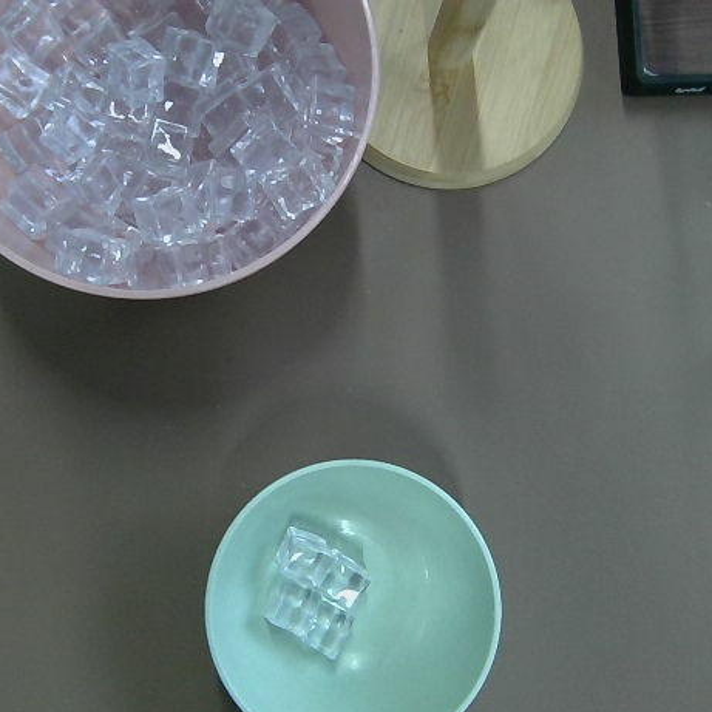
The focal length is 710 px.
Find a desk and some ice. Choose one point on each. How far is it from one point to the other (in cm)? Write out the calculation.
Desk: at (34, 464), depth ≈ 38.7 cm
Ice: at (317, 590), depth ≈ 37.3 cm
Gap in the image plane ≈ 16.6 cm
Depth gap = 38.7 - 37.3 = 1.4 cm
Total distance = sqrt(gap in the image plane^2 + depth gap^2) = sqrt(16.6^2 + 1.4^2) = 16.7 cm
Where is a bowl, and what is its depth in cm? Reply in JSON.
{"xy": [351, 600], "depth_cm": 37.3}
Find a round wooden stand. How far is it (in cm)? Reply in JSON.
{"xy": [474, 93], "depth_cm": 39.4}
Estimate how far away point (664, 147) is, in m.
0.405
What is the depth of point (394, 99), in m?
0.394
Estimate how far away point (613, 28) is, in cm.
41.0
